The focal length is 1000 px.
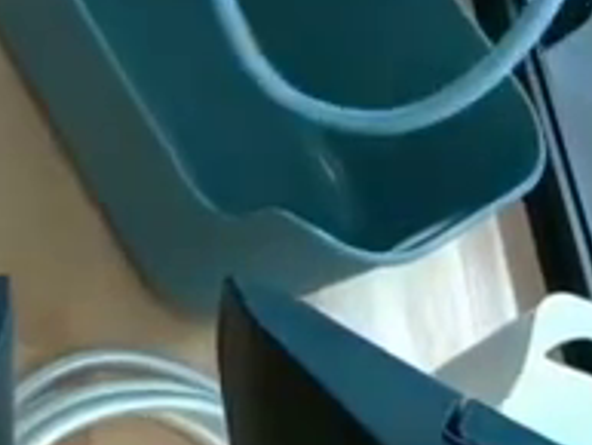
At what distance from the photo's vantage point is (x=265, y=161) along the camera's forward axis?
1.287ft

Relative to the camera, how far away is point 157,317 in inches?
12.79

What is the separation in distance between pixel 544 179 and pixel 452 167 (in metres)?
0.118

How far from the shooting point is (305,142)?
0.410 metres

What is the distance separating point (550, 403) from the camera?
36.6 centimetres

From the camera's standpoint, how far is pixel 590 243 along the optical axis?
0.481 meters

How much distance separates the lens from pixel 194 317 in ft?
1.100

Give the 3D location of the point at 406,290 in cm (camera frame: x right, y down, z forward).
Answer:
(4.0, 2.6, 41.4)

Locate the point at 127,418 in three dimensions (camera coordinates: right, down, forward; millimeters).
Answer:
(-50, 58, 300)

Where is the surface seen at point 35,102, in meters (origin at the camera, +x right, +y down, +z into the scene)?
(-0.087, -0.040, 0.329)

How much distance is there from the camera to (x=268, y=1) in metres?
0.413

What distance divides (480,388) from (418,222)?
0.273 feet

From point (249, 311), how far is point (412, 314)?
316 millimetres

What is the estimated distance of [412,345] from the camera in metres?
0.401

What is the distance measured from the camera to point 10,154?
0.313 meters

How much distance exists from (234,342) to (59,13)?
0.725ft
